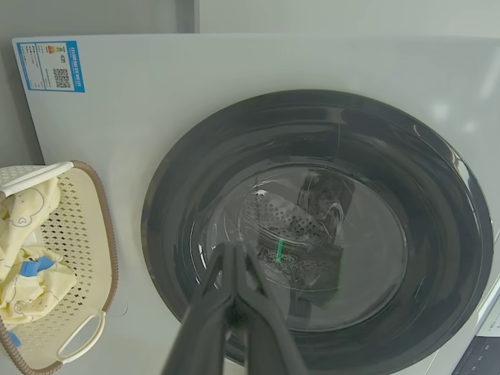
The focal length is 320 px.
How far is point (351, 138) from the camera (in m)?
0.37
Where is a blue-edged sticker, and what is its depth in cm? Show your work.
Pixel: (51, 65)
Opposite edges: (50, 41), (51, 90)
Apparent size = √((51 - 50)² + (90 - 41)²) = 49 px
Actual size ≈ 6.5 cm
Distance = focal length · actual size / apparent size = 320 · 6.5 / 49 = 42.4 cm
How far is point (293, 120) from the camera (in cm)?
37.1
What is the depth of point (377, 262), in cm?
48.5
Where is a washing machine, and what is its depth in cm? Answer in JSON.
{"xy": [416, 166], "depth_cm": 36.3}
